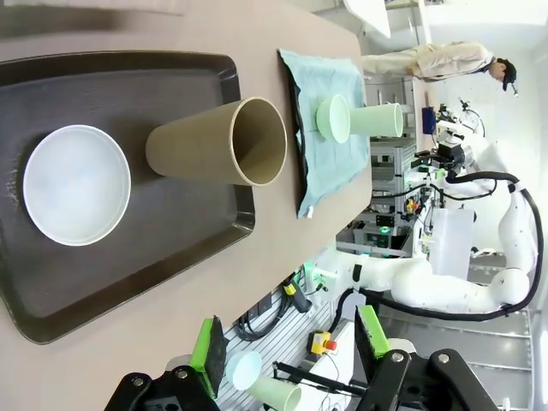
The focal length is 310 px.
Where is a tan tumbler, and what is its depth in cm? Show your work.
Location: (206, 149)
Edges: (216, 108), (216, 181)
Size in pixels = 181 - 108 = 73 px
True size ≈ 7.6 cm
Distance = focal length · true size / size in pixels = 310 · 7.6 / 73 = 32.3 cm
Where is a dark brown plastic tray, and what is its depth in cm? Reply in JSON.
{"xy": [177, 222], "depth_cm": 45.7}
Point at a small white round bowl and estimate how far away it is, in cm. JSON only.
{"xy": [77, 179], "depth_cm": 29.3}
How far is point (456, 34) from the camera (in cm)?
285.3
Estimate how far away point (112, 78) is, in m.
0.328
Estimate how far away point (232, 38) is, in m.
0.514
